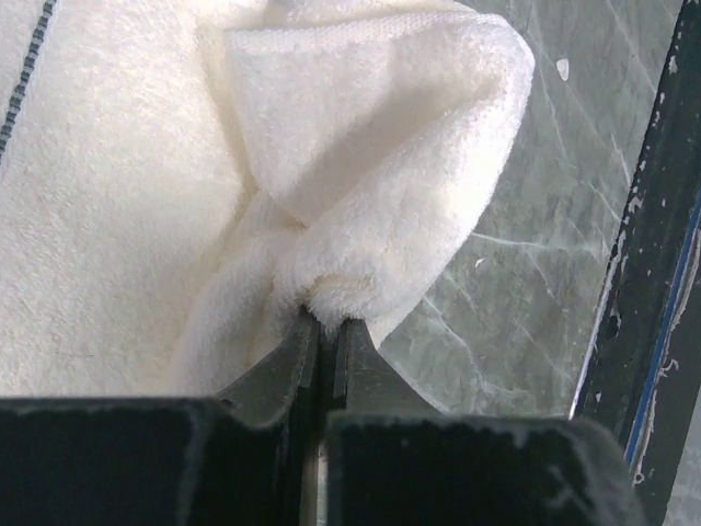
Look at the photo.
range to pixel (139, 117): 129mm.
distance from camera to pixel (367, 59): 138mm.
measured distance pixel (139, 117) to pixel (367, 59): 66mm.
